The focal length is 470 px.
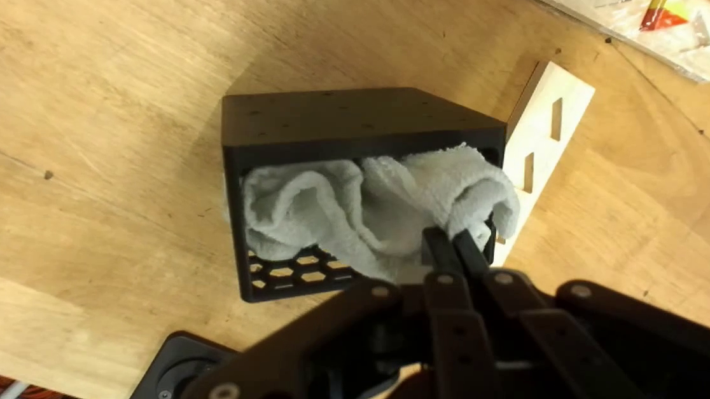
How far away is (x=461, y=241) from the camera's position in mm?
154

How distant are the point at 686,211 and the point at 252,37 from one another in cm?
44.1

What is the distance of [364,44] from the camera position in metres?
0.331

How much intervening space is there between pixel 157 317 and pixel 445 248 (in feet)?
0.918

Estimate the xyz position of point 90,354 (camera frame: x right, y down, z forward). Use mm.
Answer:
(-196, 115, 349)

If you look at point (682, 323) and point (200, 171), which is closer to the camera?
point (682, 323)

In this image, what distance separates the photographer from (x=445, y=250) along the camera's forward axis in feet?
0.487

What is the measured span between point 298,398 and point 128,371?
0.332m

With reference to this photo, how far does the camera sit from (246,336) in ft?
1.235

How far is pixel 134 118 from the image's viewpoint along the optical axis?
1.012 ft

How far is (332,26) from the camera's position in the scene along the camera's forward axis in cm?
32.2

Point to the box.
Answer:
(361, 117)

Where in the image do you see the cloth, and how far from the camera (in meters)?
[368,208], 0.192 meters

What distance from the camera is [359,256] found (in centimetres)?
18.0

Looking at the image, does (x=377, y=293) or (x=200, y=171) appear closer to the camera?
(x=377, y=293)

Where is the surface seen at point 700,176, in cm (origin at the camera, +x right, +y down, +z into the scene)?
(33.8, -2.2, 44.9)

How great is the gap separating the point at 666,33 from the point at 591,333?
0.367 metres

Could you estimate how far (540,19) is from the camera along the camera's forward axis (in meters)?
0.359

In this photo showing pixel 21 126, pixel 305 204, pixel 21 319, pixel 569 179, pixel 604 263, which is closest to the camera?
pixel 305 204
